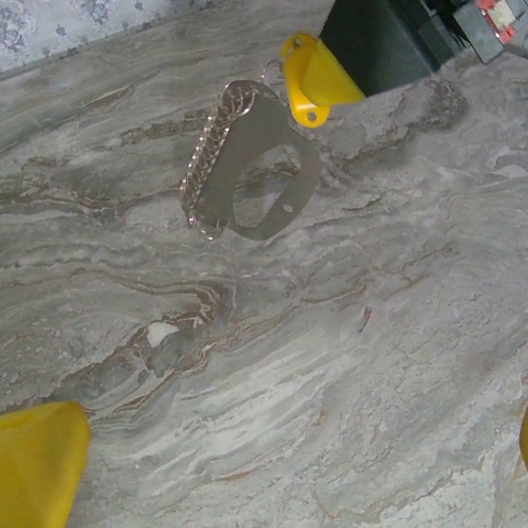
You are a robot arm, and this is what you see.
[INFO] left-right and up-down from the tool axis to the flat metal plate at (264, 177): 36 millimetres left and 30 millimetres down
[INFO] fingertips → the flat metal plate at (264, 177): 339 millimetres
